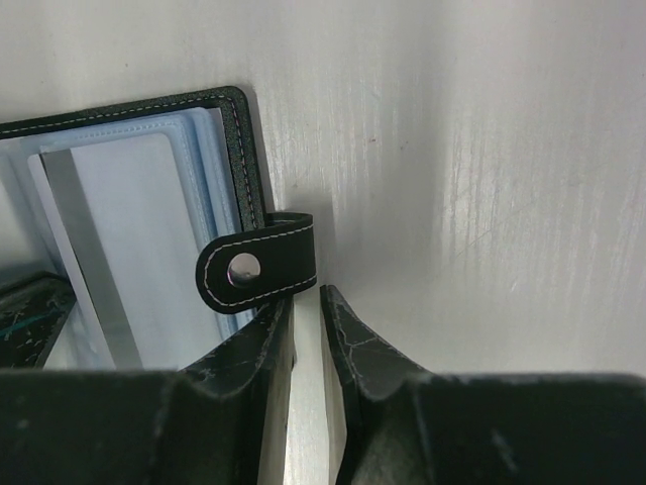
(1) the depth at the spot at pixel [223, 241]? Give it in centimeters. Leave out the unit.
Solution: 11.7
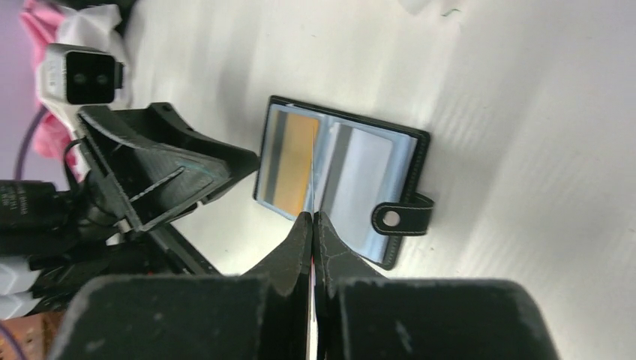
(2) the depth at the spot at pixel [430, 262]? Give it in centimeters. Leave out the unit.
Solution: 22.0
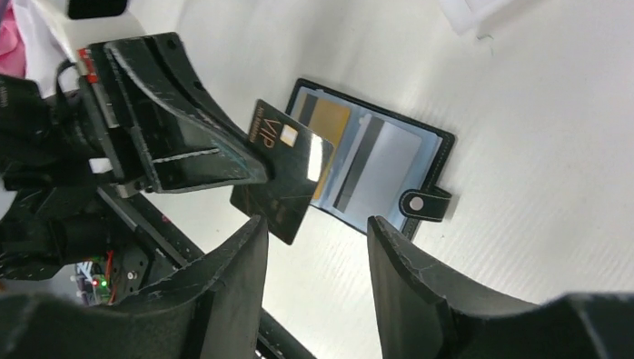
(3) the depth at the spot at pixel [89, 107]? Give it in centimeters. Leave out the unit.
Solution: 24.4
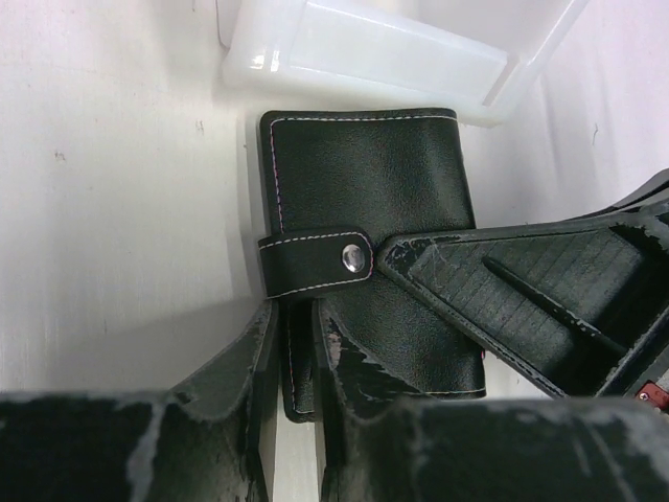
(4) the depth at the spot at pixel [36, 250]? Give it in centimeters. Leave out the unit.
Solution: 11.5
